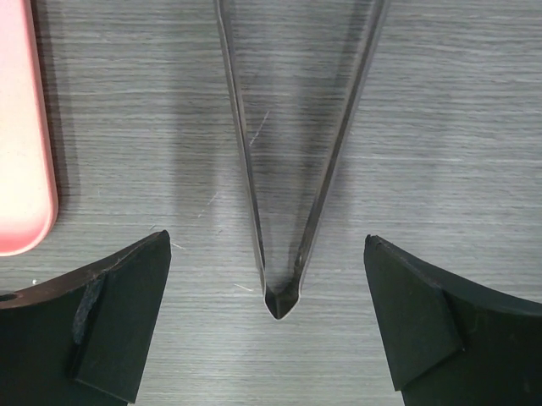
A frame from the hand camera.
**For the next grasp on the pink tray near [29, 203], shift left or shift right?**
left

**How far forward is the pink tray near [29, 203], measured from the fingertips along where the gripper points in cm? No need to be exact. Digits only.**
4

